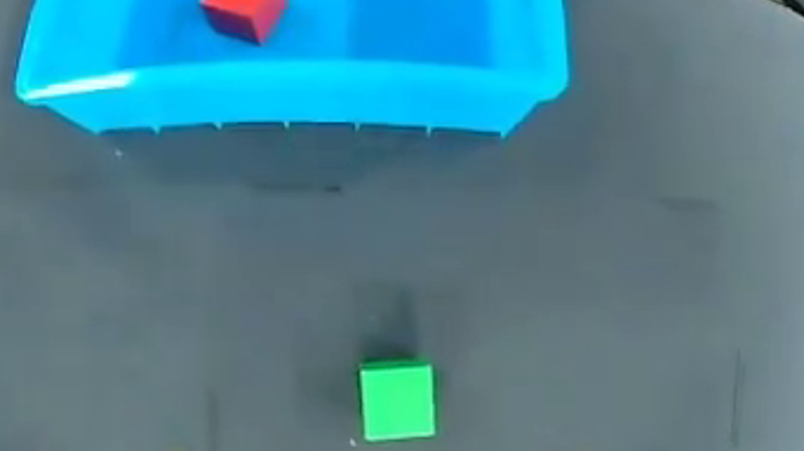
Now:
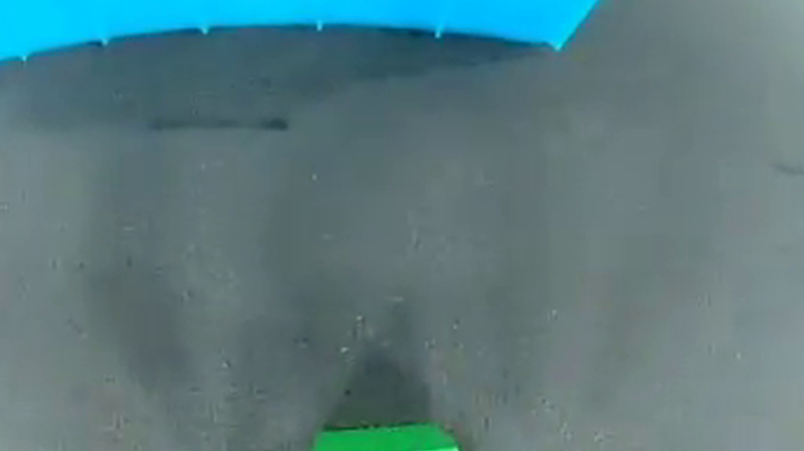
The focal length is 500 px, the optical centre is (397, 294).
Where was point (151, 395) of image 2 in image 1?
[266, 343]
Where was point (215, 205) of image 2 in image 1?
[302, 236]
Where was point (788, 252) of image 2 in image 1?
[663, 259]
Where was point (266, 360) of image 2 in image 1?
[333, 322]
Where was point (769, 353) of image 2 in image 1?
[642, 325]
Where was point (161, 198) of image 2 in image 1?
[269, 231]
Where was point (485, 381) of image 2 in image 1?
[451, 334]
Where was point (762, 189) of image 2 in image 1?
[645, 217]
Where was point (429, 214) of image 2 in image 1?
[422, 242]
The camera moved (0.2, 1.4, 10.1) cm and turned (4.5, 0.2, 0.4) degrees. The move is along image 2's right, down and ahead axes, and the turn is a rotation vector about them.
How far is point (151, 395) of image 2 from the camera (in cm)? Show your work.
Same point in image 1: (266, 343)
Lens distortion: too large to triangulate
Depth by eye ~ 11.1 cm
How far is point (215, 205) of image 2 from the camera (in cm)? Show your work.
Same point in image 1: (302, 236)
Lens distortion: too large to triangulate
Depth by eye ~ 11.7 cm
